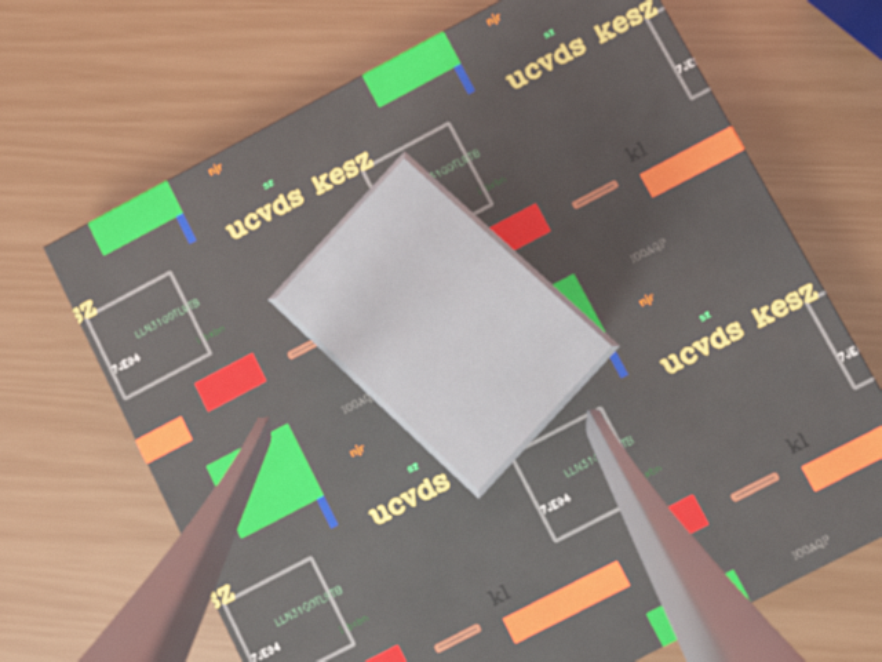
> Please find the distance between the box located at 605,222 and the gripper's fingertips.
Options: 0.128 m | 0.083 m
0.083 m
> Please find the distance between the block located at 443,324 and the gripper's fingertips.
Options: 0.032 m | 0.022 m
0.022 m
> Please find the distance between the point at 612,378 and the gripper's fingertips.
Options: 0.117 m | 0.209 m | 0.066 m | 0.037 m
0.066 m
